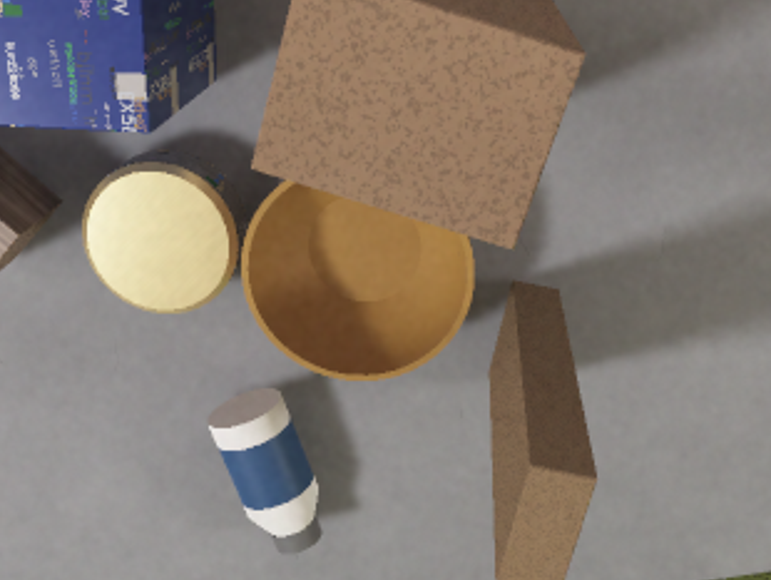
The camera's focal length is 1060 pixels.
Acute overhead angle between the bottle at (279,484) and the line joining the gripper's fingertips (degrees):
72
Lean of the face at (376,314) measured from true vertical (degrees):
51
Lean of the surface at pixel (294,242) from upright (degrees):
51
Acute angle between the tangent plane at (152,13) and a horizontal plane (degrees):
89
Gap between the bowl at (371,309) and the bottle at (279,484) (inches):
1.5
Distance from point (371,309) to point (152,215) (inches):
5.2
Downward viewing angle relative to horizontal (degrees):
69
